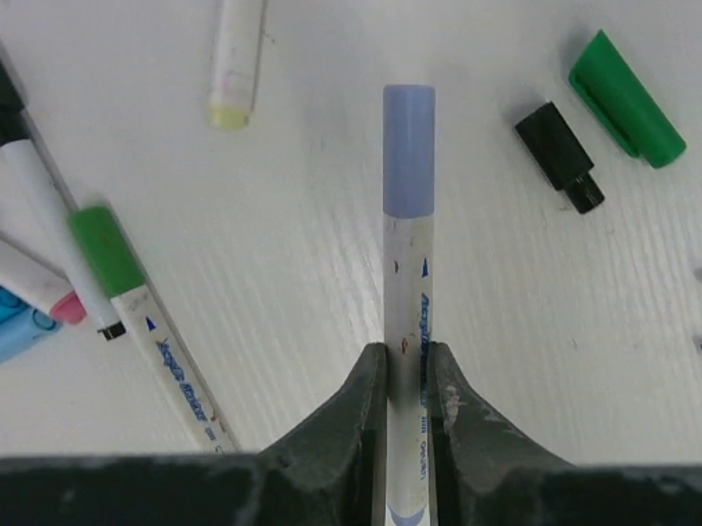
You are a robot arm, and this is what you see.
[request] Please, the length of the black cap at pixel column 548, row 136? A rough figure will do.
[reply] about 33 mm
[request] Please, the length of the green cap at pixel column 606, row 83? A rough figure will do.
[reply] about 40 mm
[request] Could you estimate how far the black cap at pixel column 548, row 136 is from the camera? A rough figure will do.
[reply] about 154 mm
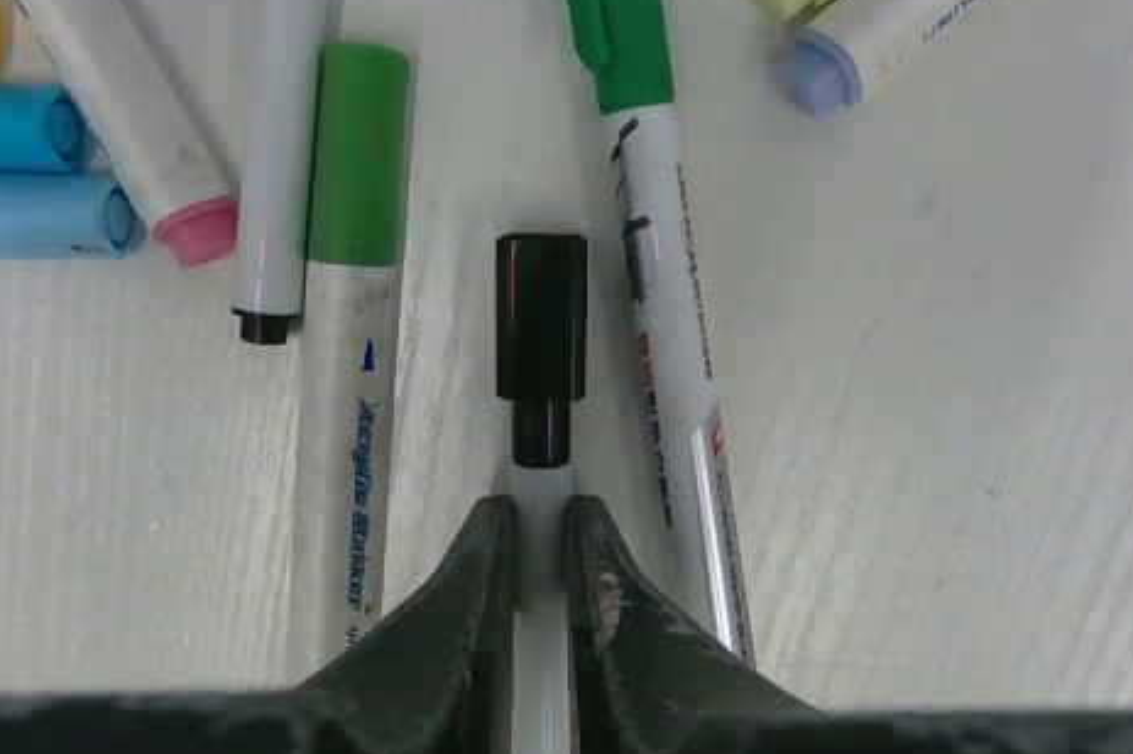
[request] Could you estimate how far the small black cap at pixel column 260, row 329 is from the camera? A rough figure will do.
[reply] about 137 mm
